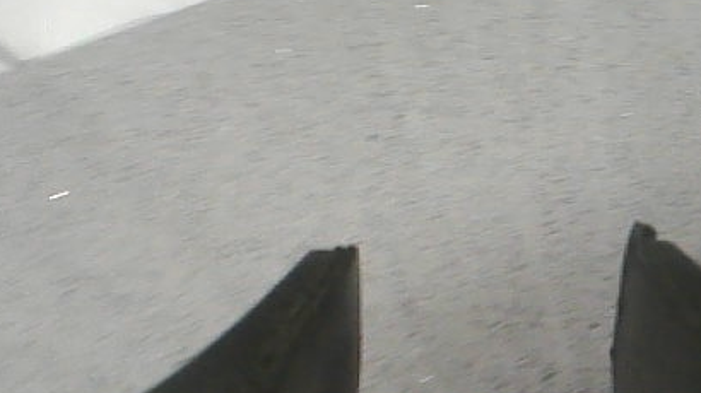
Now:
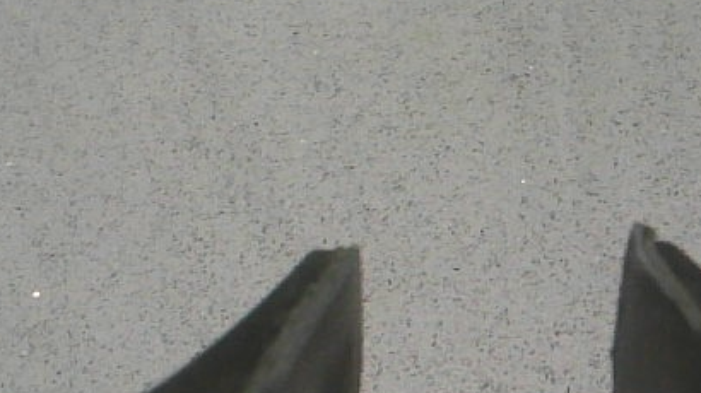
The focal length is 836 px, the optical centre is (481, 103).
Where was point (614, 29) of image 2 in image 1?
[449, 278]
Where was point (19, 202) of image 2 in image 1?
out of view
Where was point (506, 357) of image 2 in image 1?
out of view
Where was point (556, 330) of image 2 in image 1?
out of view
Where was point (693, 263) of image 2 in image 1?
on the gripper
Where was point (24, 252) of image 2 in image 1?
out of view
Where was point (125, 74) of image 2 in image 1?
out of view
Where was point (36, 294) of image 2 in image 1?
out of view
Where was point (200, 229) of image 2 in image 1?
out of view
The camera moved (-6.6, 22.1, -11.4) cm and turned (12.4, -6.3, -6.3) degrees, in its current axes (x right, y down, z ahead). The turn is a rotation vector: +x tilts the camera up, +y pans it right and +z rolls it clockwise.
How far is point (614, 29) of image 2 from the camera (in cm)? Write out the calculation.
Match in image 1: (449, 278)
Lens distortion: small
Corrected for the turn = (449, 278) rotated by (-12.4, 6.3, 6.3) degrees = (511, 479)
Parallax in y = 479 - 29 = 450 px
Pixels from centre = 479 - 103 = 376 px
Depth = (focal length × move down - pixels from centre × move ahead) / parallax = (836 × 22.1 - 376 × (-11.4)) / 450 = (18475.6 - (-4286.4)) / 450 = 22762 / 450 = 50.6 cm
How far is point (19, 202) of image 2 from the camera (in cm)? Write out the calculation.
Match in image 1: out of view, so can't triangulate
Depth by eye ≈ 49.0 cm
